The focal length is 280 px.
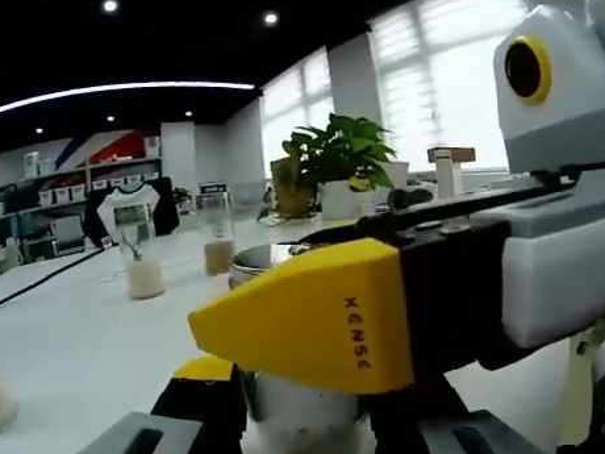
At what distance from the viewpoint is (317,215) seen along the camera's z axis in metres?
1.134

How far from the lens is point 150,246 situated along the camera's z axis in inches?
12.75

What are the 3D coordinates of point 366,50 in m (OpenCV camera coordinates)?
(0.663, -1.878, 2.455)

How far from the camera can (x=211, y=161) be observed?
5281 millimetres

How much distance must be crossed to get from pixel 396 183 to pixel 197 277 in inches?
45.67

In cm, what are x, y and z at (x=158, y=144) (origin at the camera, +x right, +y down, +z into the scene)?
(-268.7, -154.8, 449.6)

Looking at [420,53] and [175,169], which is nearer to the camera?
[420,53]

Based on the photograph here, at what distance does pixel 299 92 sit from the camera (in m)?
3.491

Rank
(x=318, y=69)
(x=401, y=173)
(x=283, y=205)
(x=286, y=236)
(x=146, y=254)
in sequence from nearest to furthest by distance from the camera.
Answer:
(x=146, y=254), (x=286, y=236), (x=283, y=205), (x=401, y=173), (x=318, y=69)

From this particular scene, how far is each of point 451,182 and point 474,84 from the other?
154.5 centimetres

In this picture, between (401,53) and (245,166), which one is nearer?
(401,53)

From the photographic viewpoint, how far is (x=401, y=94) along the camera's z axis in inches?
90.85

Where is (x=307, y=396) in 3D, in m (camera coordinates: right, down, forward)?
(0.001, 0.053, 0.074)

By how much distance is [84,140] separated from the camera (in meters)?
3.829

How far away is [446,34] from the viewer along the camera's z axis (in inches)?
69.32

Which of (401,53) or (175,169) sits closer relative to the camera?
(401,53)

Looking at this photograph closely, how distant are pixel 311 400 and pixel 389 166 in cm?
131.7

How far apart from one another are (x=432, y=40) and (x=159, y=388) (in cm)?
281.5

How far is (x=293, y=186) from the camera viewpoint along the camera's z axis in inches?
35.39

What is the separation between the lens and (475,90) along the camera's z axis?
68.16 inches

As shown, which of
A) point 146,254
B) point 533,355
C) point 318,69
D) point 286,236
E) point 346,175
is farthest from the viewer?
point 318,69

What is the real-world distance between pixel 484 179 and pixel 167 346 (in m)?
2.248

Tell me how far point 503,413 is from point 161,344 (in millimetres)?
252
